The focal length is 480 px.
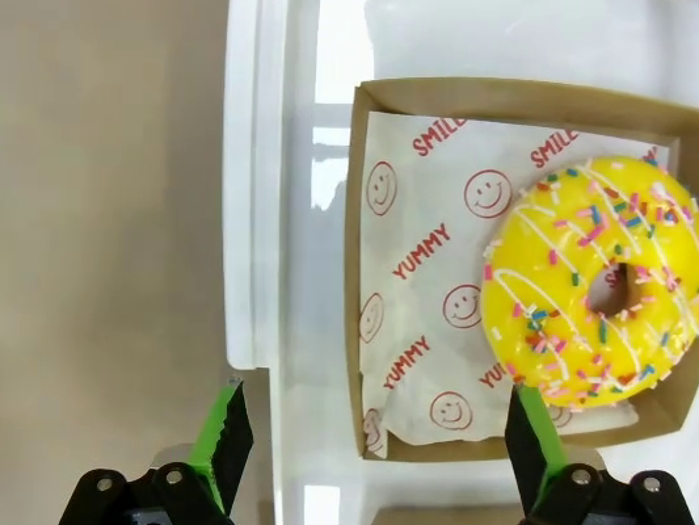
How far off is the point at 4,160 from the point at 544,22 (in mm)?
237

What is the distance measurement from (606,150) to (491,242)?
6.1cm

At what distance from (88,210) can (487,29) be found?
0.572ft

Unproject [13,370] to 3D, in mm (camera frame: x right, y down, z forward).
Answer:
(-186, 60, 211)

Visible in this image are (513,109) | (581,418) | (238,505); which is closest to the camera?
(513,109)

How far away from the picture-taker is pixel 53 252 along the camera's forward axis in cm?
18.9

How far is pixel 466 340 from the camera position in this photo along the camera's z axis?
18.4cm

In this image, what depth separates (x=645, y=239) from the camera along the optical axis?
0.134m

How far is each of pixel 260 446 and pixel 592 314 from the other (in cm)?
15.7

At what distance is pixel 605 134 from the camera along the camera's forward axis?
0.156 m

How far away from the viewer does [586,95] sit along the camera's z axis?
13.0cm

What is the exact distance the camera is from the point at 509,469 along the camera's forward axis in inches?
8.00

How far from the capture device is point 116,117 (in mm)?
170

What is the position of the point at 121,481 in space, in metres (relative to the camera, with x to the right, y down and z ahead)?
(-0.051, 0.049, 0.090)

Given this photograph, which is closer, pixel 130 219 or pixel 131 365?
pixel 130 219

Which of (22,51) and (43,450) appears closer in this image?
(22,51)

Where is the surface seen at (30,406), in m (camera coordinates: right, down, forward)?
(-0.180, 0.081, 0.217)

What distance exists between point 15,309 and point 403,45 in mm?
219

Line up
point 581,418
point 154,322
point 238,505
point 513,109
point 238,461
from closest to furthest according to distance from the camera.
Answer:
point 238,461 → point 513,109 → point 581,418 → point 154,322 → point 238,505

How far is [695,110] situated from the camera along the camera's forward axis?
0.404 feet

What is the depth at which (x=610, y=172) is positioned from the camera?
136 millimetres

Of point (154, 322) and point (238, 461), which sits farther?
point (154, 322)

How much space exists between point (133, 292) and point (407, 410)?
125 mm
